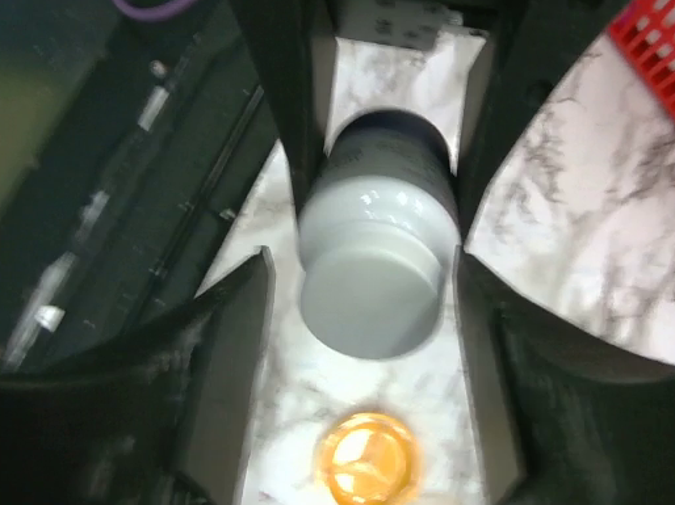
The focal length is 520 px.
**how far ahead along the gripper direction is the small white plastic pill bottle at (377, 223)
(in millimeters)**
Around 6 millimeters forward.

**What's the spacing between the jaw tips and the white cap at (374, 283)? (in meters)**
Roughly 0.014 meters.

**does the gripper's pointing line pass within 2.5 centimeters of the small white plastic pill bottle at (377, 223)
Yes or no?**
Yes

